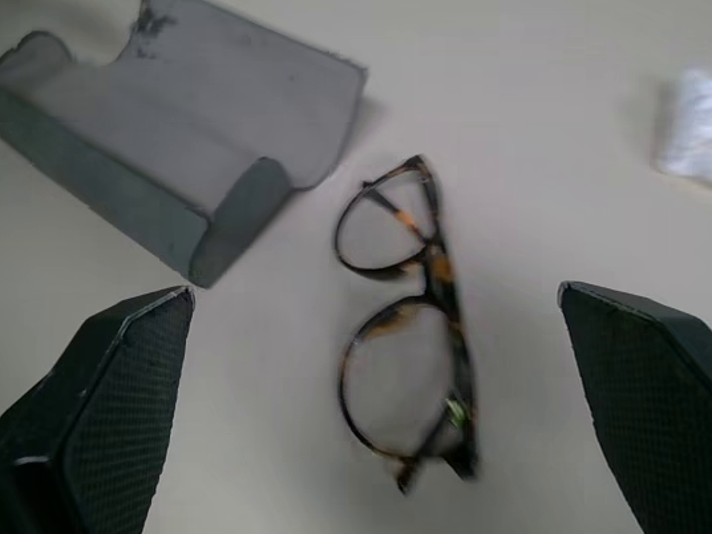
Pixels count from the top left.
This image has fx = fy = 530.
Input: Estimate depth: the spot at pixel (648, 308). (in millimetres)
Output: Roughly 81mm from the viewpoint.
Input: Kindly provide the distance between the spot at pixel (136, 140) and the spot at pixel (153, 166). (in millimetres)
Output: Best guess: 21mm.
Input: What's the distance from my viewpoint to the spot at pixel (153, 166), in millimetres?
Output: That's 242mm.
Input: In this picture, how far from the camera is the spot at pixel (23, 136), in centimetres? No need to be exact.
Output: It's 22cm away.
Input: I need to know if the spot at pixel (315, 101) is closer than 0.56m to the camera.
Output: Yep.
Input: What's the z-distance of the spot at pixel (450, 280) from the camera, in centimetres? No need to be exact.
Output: Roughly 21cm from the viewpoint.
